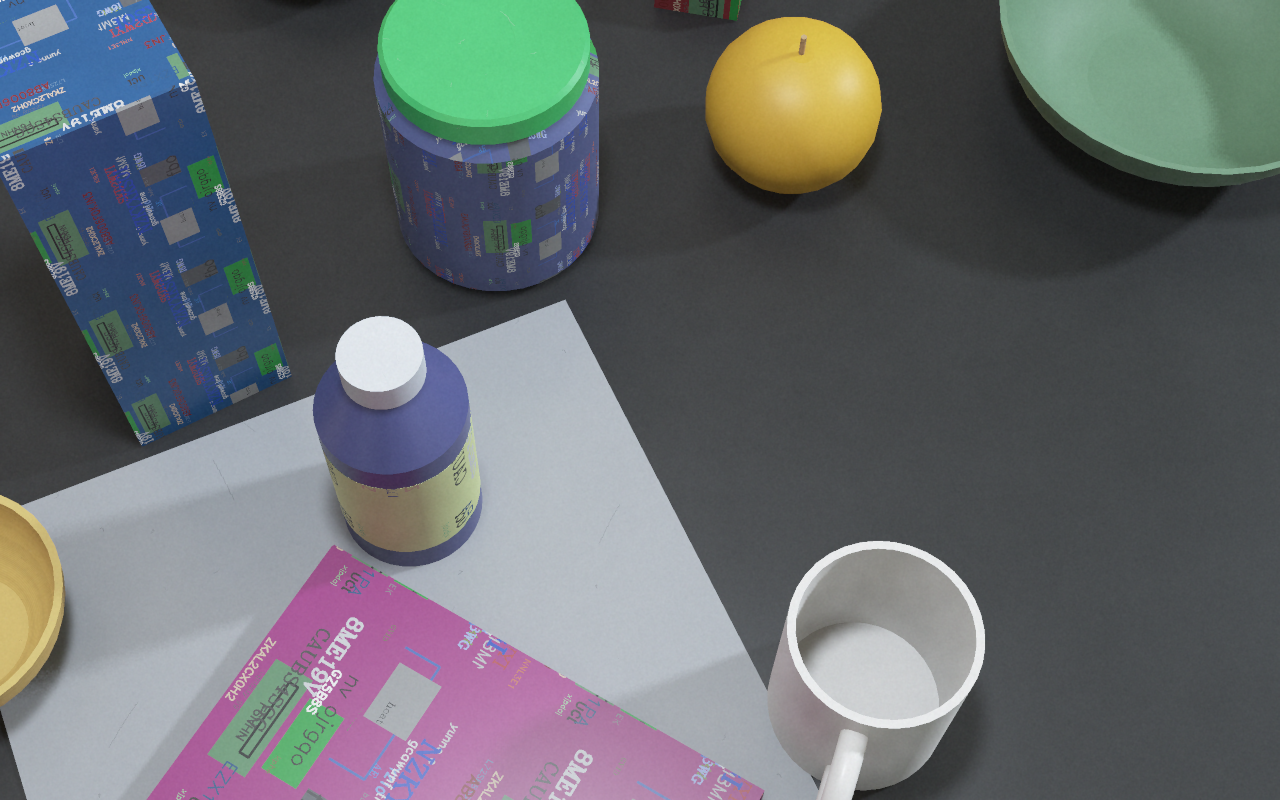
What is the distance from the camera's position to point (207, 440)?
69.8 cm

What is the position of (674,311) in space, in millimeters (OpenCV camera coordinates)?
(15, -38, 734)

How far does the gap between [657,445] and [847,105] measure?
164mm

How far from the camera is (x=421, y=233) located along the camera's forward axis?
2.334ft

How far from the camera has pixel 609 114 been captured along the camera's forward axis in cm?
78.4

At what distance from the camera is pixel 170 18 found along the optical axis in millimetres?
806

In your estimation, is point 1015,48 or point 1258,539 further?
point 1015,48

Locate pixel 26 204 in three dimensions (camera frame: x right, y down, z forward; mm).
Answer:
(-199, -63, 547)

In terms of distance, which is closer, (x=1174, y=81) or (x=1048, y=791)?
(x=1048, y=791)

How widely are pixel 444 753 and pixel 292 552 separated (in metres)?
0.108

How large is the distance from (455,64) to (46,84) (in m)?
0.162

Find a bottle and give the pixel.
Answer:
[399,443]

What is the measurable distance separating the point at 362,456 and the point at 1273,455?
38.0 centimetres

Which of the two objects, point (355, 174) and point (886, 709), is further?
point (355, 174)

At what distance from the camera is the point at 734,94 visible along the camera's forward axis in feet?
2.353

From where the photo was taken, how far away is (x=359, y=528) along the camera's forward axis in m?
0.655

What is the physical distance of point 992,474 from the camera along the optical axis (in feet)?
2.298

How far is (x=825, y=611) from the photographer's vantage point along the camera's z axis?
0.644 meters
